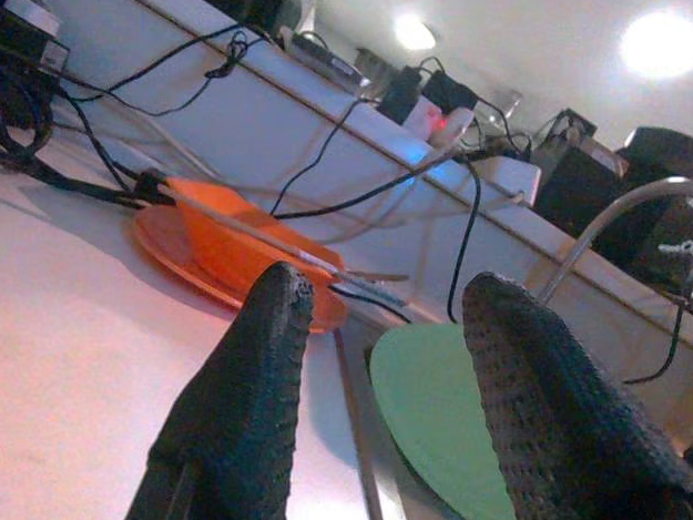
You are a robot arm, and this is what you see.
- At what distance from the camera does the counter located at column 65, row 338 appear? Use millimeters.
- ~222 millimeters
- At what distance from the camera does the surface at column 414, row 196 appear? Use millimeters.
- ~620 millimeters
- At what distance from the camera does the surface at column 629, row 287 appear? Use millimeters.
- ~655 millimeters
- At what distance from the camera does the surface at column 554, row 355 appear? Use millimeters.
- ~69 millimeters
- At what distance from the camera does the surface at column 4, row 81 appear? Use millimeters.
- ~450 millimeters
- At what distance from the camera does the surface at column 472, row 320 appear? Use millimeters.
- ~97 millimeters
